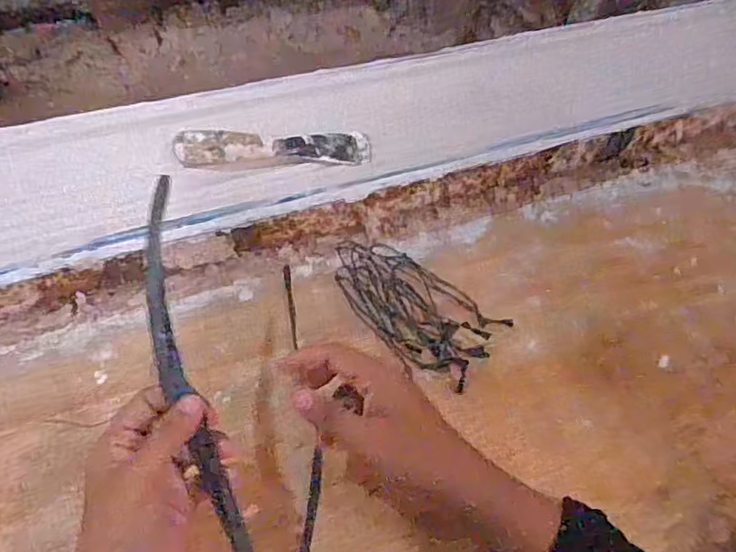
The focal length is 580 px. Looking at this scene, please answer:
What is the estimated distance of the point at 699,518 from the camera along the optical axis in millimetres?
411

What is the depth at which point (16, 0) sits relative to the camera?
2005 millimetres

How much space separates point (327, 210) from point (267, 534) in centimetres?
28.4

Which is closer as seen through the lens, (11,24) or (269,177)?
(269,177)

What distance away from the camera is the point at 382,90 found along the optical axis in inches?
26.23

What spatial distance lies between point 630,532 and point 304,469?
23.1 centimetres

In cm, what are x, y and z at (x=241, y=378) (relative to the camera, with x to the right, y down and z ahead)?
(-10.1, 8.2, 46.1)

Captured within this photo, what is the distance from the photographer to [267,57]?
7.818 feet

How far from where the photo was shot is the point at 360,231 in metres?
0.556

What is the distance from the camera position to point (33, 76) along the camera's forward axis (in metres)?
2.101

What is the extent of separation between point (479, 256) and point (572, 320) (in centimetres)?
10.6

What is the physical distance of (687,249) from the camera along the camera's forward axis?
58.1 cm

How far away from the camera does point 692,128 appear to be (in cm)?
66.8

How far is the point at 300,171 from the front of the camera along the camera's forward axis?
0.526 metres

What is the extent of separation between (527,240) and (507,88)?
21.7 cm

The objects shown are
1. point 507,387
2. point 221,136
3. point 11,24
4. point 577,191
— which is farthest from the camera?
point 11,24

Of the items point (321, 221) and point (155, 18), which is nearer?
point (321, 221)

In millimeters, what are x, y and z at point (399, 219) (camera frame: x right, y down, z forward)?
(31, -56, 573)

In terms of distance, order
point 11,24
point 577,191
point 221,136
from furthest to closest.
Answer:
point 11,24, point 577,191, point 221,136

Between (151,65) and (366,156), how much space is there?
1.996 m

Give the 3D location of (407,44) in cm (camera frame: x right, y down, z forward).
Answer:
(16.1, -95.3, 238.6)

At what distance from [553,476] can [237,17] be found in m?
2.269
